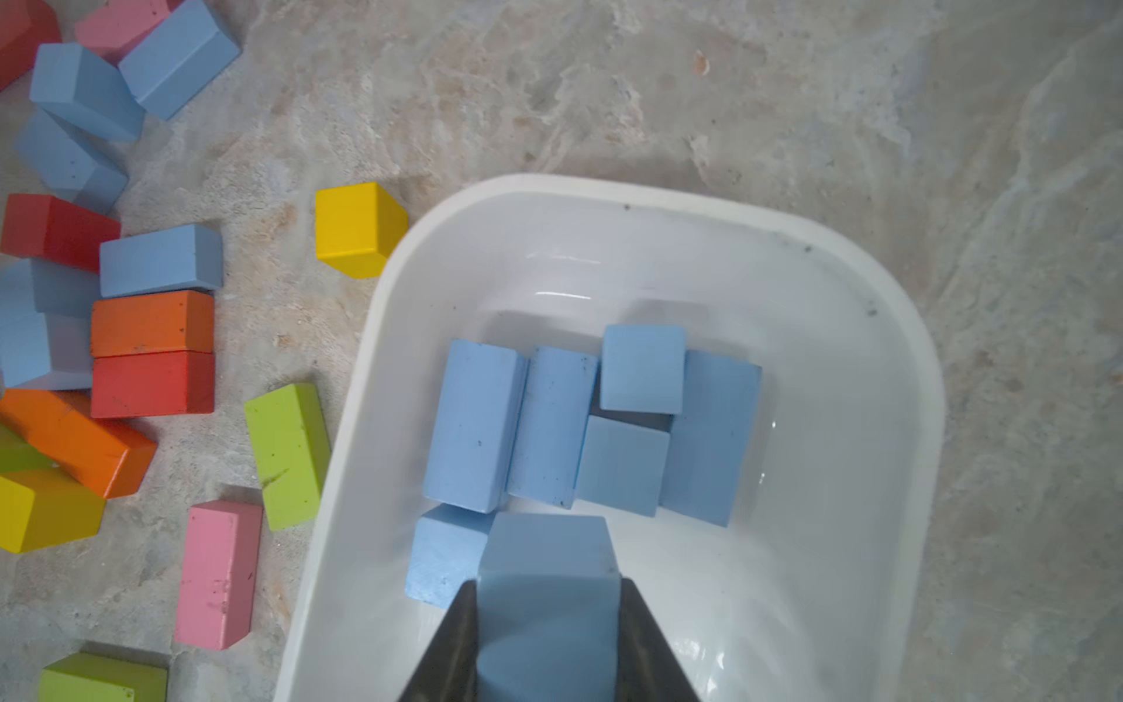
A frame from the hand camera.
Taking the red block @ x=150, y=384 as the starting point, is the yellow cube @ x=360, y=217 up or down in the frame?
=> up
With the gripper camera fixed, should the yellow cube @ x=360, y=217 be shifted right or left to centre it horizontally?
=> right
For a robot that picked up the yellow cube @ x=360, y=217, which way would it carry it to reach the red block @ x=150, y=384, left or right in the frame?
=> left
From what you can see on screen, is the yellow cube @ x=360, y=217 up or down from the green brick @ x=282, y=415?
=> up
